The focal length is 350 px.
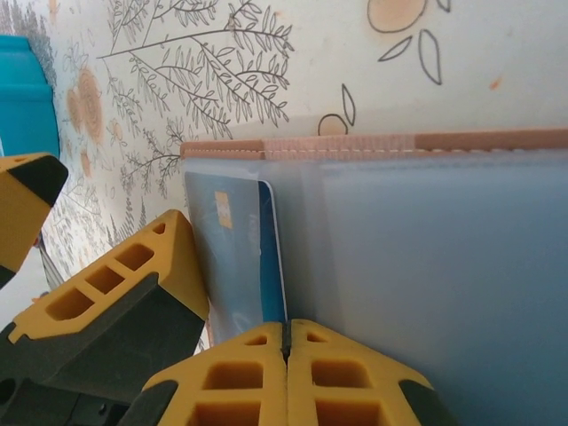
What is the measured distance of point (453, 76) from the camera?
63 mm

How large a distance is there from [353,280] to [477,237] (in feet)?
0.099

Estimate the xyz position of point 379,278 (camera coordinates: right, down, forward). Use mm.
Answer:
(21, 15, 77)

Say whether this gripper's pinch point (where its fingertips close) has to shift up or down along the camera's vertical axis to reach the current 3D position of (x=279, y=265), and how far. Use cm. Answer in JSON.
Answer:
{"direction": "up", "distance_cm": 1.9}

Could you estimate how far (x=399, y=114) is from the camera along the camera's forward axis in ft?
0.237

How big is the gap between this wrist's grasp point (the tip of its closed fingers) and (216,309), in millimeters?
43

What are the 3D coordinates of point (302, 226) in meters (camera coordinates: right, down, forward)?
(0.004, 0.004, 0.090)

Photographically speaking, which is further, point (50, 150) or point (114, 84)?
point (50, 150)

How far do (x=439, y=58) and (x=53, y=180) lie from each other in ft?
0.636

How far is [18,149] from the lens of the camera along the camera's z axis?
293 mm

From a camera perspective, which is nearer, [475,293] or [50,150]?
[475,293]

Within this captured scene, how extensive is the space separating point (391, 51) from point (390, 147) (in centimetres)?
1.9

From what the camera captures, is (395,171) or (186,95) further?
(186,95)

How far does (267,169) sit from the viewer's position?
93 millimetres

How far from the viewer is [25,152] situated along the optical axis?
0.975 ft

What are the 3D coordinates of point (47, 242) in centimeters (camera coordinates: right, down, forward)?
(-35.6, 4.6, 51.9)

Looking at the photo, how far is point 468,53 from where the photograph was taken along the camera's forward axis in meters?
0.060

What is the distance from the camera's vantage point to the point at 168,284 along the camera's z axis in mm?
108

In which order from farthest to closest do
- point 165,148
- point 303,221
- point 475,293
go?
1. point 165,148
2. point 303,221
3. point 475,293

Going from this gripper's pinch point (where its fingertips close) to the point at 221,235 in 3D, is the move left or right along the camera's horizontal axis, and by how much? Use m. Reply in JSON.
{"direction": "left", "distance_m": 0.021}

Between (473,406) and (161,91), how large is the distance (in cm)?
14.9

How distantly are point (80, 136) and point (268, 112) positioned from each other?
0.706 ft

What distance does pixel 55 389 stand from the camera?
9.1cm

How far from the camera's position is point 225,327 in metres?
0.126

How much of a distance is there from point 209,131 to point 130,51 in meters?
0.071

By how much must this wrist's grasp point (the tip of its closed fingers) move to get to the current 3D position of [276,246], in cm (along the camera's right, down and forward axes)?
(-0.3, -2.5, 0.2)

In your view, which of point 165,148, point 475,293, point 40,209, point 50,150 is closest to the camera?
point 475,293
